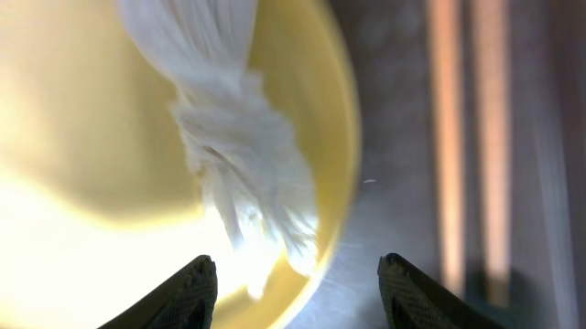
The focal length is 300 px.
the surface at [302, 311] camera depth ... 13.6 centimeters
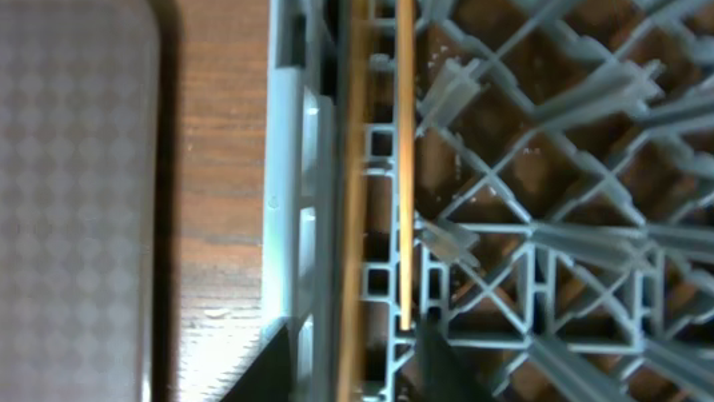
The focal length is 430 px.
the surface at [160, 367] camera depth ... 23.2 centimeters
